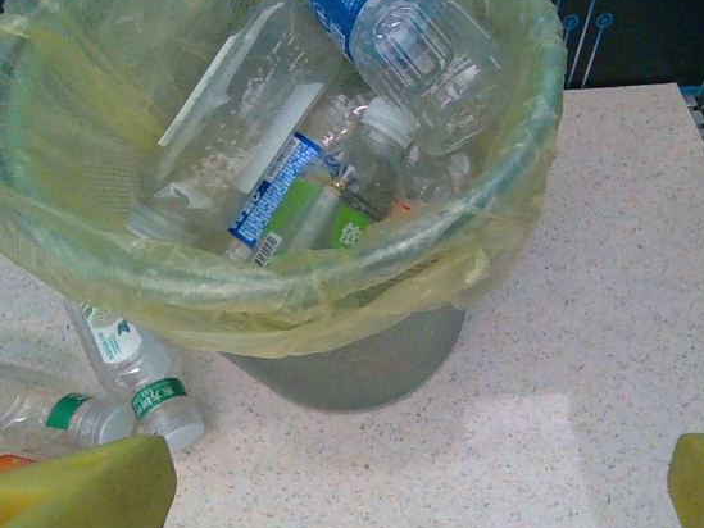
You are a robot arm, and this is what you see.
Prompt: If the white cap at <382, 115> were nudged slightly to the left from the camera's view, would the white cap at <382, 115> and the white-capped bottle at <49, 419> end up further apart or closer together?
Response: closer together

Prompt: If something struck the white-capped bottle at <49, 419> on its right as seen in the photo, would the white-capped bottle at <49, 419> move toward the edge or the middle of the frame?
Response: the edge

